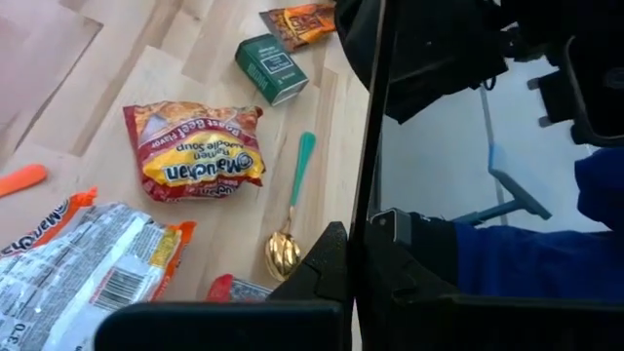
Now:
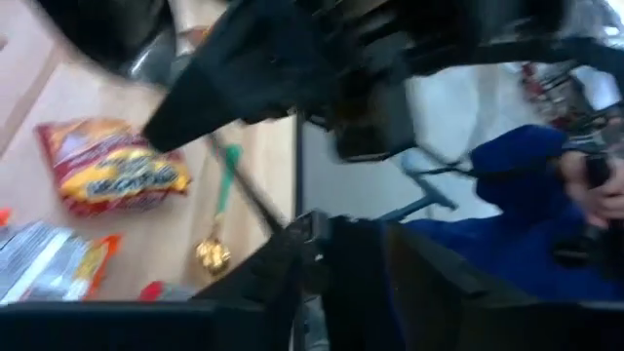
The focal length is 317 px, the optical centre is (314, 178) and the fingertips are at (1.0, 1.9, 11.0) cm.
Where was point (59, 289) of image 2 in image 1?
[137, 274]
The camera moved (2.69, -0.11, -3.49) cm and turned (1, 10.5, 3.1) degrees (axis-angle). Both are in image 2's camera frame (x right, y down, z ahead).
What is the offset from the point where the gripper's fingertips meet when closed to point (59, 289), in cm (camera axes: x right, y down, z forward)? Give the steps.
Same point in image 1: (137, 274)
Lens distortion: small
With the camera's turn undone = (137, 274) rotated by (-1, -10.5, -3.1) degrees = (56, 306)
Disparity in y = 306 - 289 = 17 px
Pixels from centre = 306 - 178 = 128 px
Depth = (focal length · move down - pixels from centre · move ahead) / disparity = (317 · (-0.11) - 128 · (-3.49)) / 17 = (-34.87 - (-446.72)) / 17 = 411.85 / 17 = 24.2 cm
Right of the camera ≈ -19.7 cm
Down from the camera ≈ 8.6 cm
From the fingertips = (right, down, depth) - fingertips = (-19.7, 8.6, 24.2) - (1.0, 1.9, 11.0) = (-20.7, 6.7, 13.2) cm
Between the fingers? no
